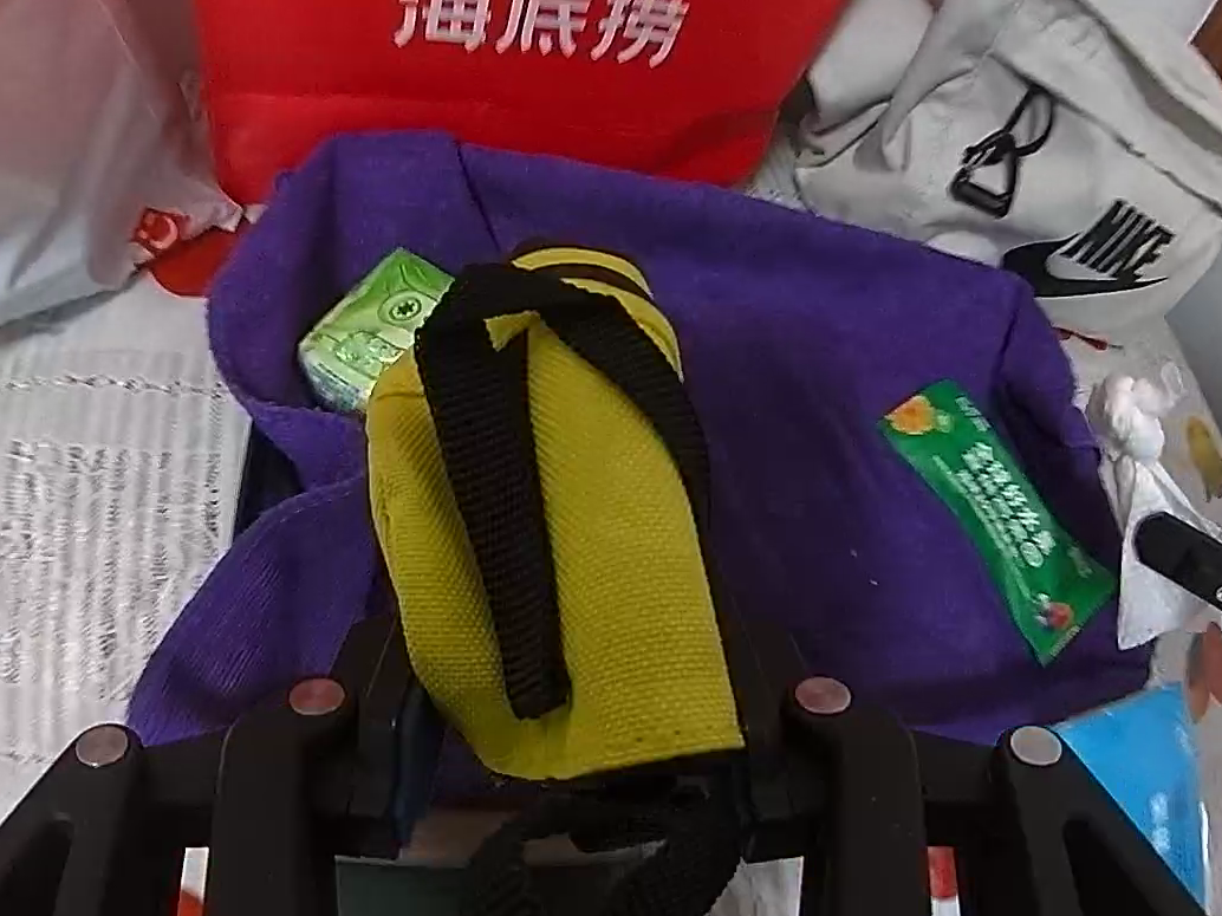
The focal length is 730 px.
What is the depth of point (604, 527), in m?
0.080
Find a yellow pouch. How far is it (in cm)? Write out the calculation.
Position in the image: (534, 436)
Edge pixels: (380, 546), (706, 487)
Size in pixels = √((706 - 380)² + (546 - 487)²) = 331 px
Physical size ≈ 4.1 cm
Distance = focal length · physical size / size in pixels = 730 · 4.1 / 331 = 9.0 cm
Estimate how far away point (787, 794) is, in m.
0.066
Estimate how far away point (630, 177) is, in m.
0.268
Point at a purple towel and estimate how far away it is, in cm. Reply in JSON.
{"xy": [811, 324], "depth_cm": 29.6}
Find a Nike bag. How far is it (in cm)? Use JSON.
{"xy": [981, 110], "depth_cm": 26.5}
